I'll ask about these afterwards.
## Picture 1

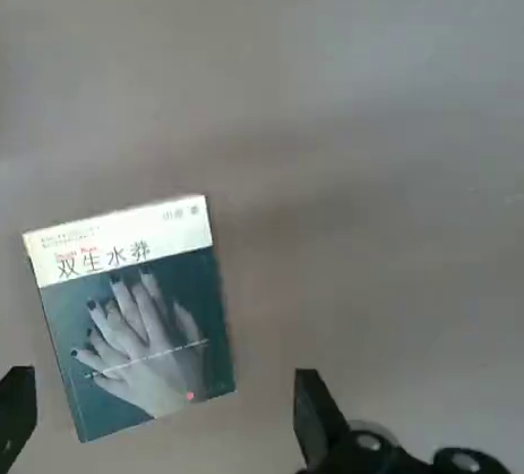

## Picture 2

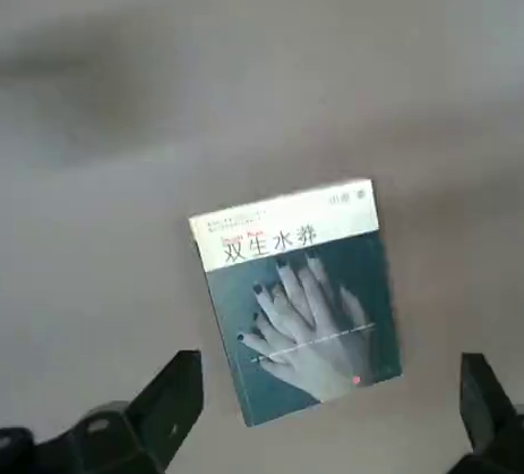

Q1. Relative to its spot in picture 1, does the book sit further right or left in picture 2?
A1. Right.

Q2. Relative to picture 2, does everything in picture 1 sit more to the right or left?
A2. Left.

